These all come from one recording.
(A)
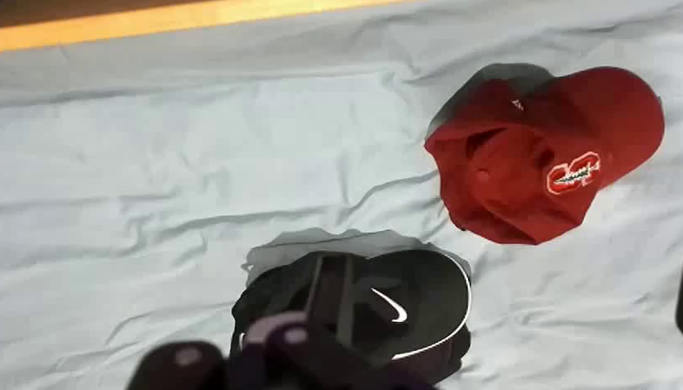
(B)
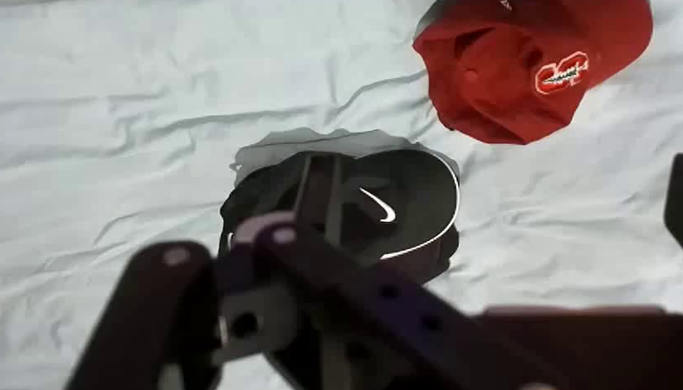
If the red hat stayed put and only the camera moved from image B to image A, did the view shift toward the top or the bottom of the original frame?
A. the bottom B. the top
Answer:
B. the top
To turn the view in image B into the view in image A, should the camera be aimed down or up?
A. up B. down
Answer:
A. up
